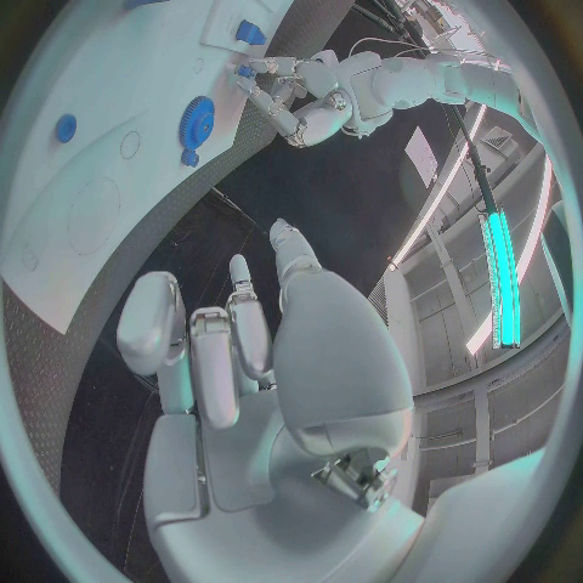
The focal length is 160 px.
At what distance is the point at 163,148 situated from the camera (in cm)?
13.1

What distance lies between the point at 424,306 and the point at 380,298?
149.5cm

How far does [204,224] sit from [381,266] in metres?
1.182

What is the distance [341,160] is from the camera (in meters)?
0.801

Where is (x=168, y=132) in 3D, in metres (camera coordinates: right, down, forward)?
(-0.133, -0.142, 0.123)

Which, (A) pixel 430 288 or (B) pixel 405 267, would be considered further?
(B) pixel 405 267

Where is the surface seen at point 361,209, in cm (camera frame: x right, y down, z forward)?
(46.9, -40.4, 91.6)

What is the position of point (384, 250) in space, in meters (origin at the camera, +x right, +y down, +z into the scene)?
(0.690, -0.222, 1.021)

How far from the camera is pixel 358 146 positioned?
2.473ft

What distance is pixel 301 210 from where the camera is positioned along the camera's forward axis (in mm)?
943

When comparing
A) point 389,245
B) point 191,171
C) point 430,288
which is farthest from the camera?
point 430,288

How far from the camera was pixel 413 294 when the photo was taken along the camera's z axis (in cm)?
263.0

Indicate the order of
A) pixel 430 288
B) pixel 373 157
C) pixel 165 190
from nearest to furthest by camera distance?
pixel 165 190
pixel 373 157
pixel 430 288

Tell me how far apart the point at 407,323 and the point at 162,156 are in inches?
112.84

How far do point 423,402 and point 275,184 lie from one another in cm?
205.0

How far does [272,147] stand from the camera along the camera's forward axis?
2.569 ft

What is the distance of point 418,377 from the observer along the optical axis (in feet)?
5.855

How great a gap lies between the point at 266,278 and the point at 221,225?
360 millimetres

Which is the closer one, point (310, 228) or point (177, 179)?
point (177, 179)

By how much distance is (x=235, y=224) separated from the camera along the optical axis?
3.006ft

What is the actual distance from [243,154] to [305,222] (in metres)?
0.618

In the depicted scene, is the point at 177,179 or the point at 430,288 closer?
the point at 177,179

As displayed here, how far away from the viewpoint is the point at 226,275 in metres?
0.814
